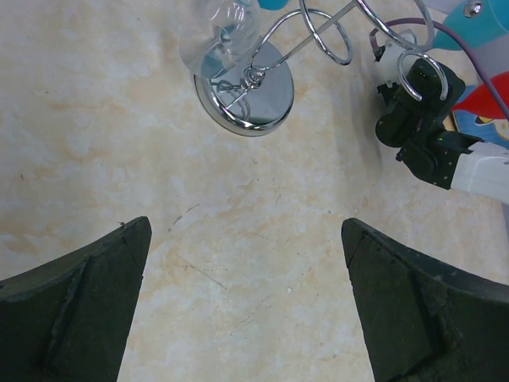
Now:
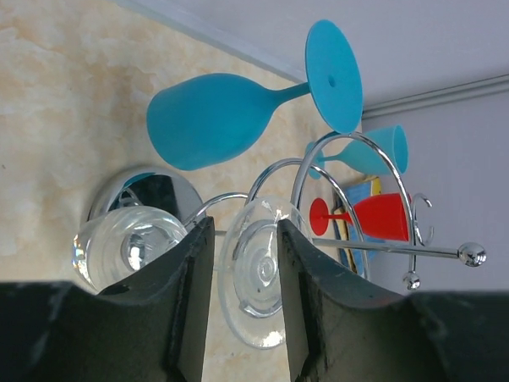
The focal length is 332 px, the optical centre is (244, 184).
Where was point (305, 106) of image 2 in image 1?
[391, 8]
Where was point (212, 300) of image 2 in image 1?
[305, 156]
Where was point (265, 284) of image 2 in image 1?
out of view
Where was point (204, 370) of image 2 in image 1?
[301, 215]
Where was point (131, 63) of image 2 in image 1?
out of view
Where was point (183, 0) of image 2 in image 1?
out of view
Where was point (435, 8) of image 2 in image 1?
out of view
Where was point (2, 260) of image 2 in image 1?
[140, 78]
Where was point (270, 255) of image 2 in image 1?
out of view
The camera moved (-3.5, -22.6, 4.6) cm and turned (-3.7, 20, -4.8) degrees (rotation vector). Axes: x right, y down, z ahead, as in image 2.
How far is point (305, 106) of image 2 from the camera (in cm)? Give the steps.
In image 1: (391, 8)
Lens distortion: small
With the camera's turn undone = (391, 8) rotated by (3.7, -20, 4.8) degrees = (283, 5)
Parallax in y = 5 − 106 = -101 px
Pixels from centre = 5 − 184 = -179 px
Depth = (focal length × move down − pixels from centre × move ahead) ÷ parallax = (332 × (-22.6) − (-179) × 4.6) ÷ (-101) = (-7503.2 − (-823.4)) ÷ (-101) = -6679.8 ÷ (-101) = 66.1 cm
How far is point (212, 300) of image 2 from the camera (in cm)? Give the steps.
In image 1: (305, 156)
Lens distortion: small
With the camera's turn undone = (305, 156) rotated by (3.7, -20, 4.8) degrees = (191, 135)
Parallax in y = 135 − 300 = -165 px
Pixels from centre = 135 − 184 = -49 px
Depth = (focal length × move down − pixels from centre × move ahead) ÷ parallax = (332 × (-22.6) − (-49) × 4.6) ÷ (-165) = (-7503.2 − (-225.4)) ÷ (-165) = -7277.8 ÷ (-165) = 44.1 cm
